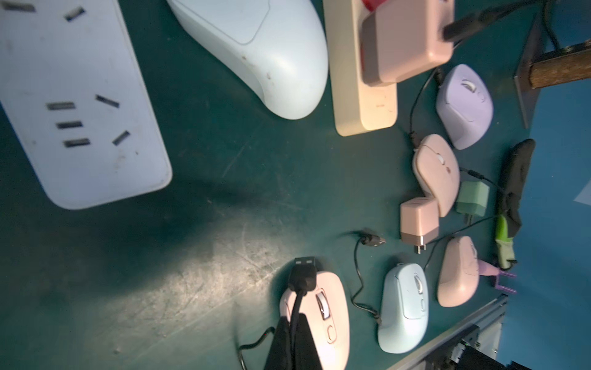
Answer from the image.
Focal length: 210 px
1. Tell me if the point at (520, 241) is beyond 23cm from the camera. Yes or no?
yes
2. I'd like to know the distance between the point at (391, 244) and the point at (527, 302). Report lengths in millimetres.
573mm
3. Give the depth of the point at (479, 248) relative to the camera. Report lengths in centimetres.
38.6cm
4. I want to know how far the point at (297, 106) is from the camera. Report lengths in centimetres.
12.7cm
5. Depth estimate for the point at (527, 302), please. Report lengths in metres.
0.511m
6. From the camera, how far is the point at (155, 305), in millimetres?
124mm
